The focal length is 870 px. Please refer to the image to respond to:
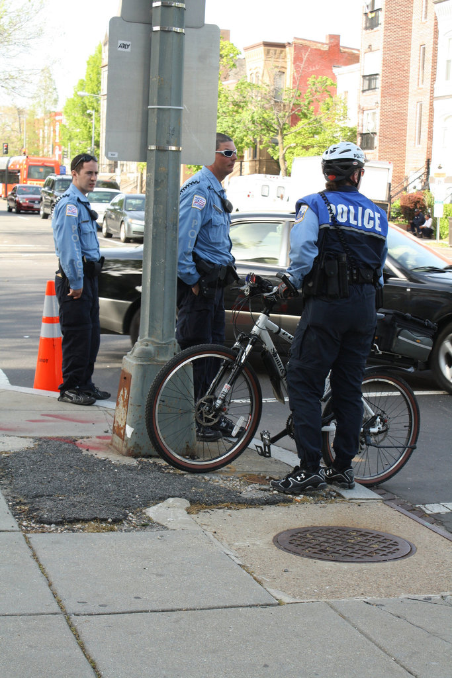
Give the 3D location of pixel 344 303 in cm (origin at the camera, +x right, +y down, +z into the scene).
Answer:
(66, -20, 486)

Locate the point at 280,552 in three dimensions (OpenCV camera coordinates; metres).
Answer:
(0.26, 1.02, 4.14)

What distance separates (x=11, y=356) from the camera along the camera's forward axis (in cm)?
966

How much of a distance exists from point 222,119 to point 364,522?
52745mm

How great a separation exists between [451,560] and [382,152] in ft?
172

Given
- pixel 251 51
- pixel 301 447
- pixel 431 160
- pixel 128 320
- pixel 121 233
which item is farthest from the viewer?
pixel 251 51

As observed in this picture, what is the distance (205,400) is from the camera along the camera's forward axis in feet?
17.6

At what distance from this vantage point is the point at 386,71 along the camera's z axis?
5409cm

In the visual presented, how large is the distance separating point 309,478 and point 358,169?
178 cm

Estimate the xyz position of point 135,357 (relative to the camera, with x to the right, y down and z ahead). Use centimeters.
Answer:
(-57, 12, 543)

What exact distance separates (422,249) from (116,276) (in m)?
3.21

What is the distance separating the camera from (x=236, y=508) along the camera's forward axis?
4746mm

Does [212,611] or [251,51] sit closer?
[212,611]

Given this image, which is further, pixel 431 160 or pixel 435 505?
pixel 431 160

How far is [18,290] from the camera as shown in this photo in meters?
15.6

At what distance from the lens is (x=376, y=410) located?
18.2 ft

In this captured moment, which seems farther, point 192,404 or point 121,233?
point 121,233

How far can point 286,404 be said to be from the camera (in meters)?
7.89

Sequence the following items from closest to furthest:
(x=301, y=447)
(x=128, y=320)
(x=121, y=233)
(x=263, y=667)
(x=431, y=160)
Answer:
(x=263, y=667)
(x=301, y=447)
(x=128, y=320)
(x=121, y=233)
(x=431, y=160)

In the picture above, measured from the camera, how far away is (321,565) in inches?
159

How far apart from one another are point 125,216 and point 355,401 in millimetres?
24134

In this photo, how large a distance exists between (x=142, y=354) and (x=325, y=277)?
4.25 feet

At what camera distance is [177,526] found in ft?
14.3
